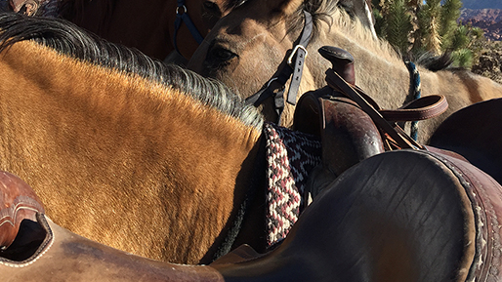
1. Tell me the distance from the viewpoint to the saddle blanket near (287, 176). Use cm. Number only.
116.3
